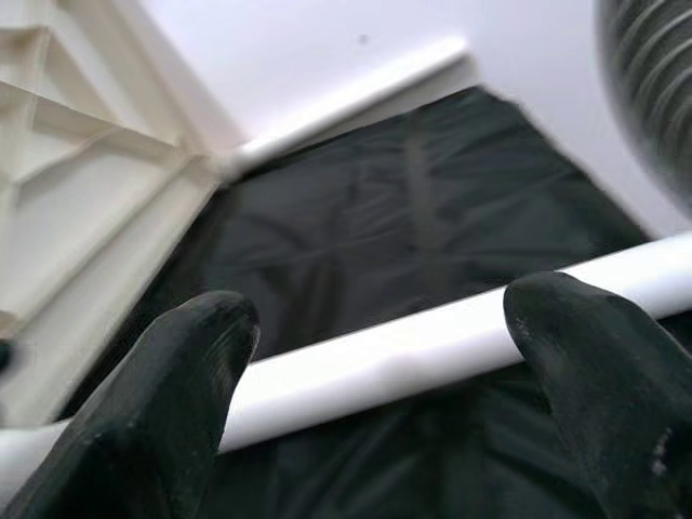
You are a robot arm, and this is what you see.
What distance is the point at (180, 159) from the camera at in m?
0.523 m or so.
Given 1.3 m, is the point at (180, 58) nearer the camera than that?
Yep.
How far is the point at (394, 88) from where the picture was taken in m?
Looks like 0.530 m.
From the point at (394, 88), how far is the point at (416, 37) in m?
Around 0.060 m, point to point.
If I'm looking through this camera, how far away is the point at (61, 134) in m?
The camera is 0.366 m from the point at (61, 134).
